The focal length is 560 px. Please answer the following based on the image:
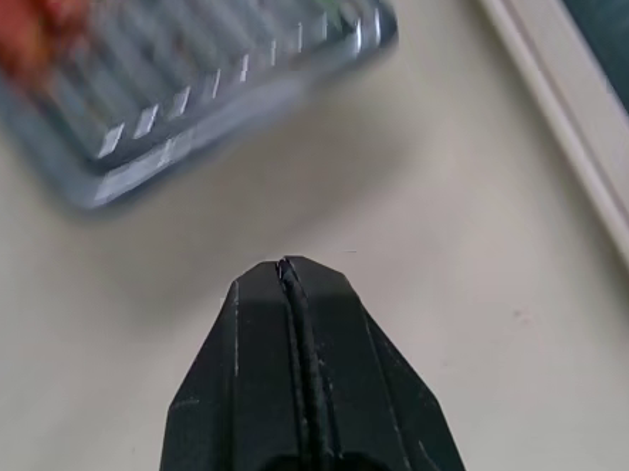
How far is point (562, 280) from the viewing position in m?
0.235

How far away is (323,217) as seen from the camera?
20.9 centimetres

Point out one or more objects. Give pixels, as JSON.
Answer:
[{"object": "tray", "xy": [223, 74]}]

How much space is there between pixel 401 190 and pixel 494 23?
84mm

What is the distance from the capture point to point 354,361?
68mm

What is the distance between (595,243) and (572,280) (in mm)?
20

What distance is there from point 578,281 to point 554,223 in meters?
0.025

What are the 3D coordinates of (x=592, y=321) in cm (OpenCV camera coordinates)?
(10.9, 3.4, 23.1)

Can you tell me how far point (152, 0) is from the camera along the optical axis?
0.626 ft

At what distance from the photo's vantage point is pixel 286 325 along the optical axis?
73 millimetres

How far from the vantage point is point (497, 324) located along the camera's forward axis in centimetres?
22.1

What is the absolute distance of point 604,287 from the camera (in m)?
0.236

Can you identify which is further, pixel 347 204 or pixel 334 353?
pixel 347 204

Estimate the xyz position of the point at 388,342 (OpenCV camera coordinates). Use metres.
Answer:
(0.009, 0.014, 0.073)

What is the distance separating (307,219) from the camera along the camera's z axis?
205 mm

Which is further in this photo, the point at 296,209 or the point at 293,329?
the point at 296,209
